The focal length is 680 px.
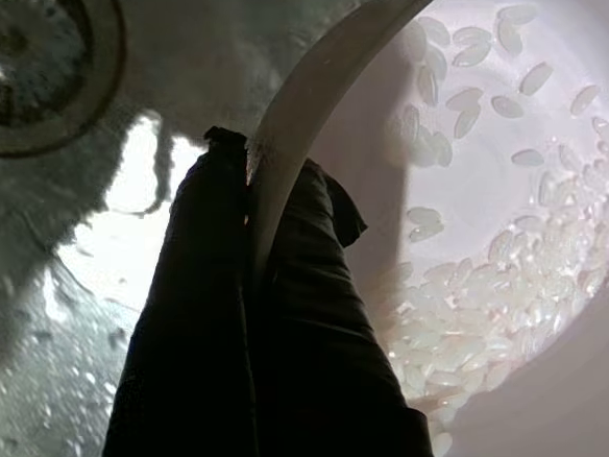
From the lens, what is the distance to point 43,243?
342 millimetres

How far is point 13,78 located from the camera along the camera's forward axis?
31.7 cm

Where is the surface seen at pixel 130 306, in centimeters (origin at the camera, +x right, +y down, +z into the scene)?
(-9.7, 4.3, 36.7)

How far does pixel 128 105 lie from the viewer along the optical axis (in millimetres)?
338

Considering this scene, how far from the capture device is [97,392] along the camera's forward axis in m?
0.374

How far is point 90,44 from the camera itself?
324 millimetres

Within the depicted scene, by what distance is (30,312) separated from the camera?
351mm

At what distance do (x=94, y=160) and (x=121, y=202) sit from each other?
0.027 meters

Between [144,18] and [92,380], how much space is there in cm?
20.0

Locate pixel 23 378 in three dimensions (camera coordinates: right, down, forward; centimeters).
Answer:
(-15.7, 8.4, 35.9)

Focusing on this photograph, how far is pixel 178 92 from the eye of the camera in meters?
0.344

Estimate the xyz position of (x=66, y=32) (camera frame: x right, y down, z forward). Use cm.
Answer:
(-11.7, -9.7, 31.9)

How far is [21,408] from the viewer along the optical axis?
0.363 m

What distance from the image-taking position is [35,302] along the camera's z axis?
35.0 cm
